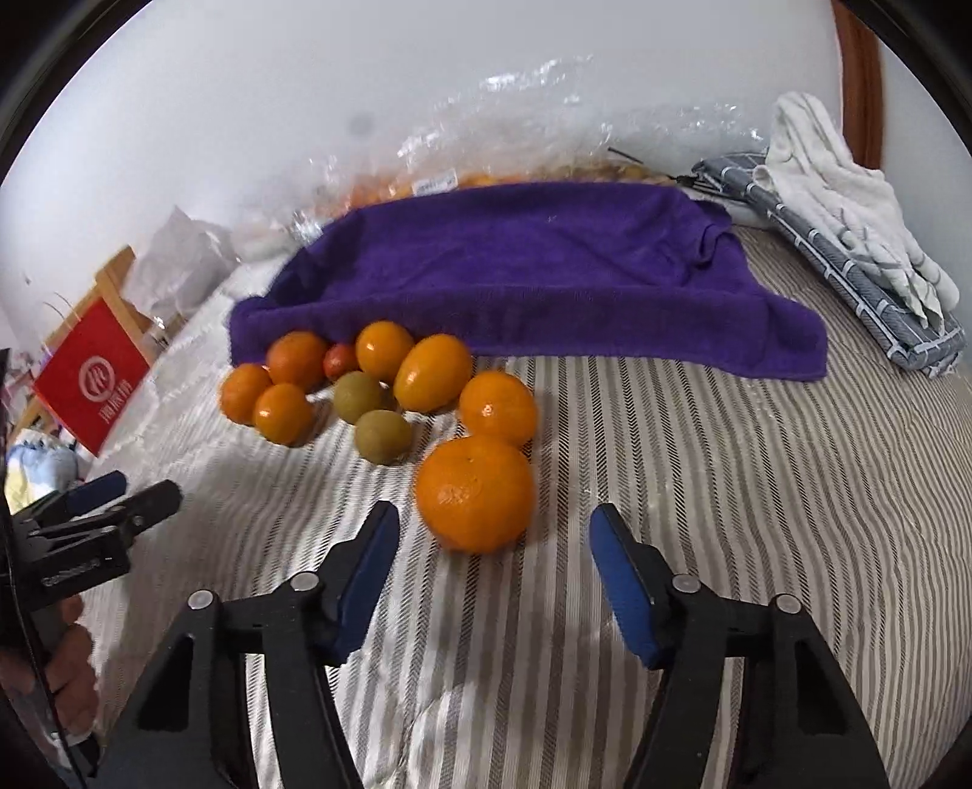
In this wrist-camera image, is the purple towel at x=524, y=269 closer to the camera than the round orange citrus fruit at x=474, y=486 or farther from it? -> farther
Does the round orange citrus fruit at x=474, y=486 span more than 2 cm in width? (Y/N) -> Y
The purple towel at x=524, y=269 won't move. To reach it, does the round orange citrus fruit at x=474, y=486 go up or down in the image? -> up
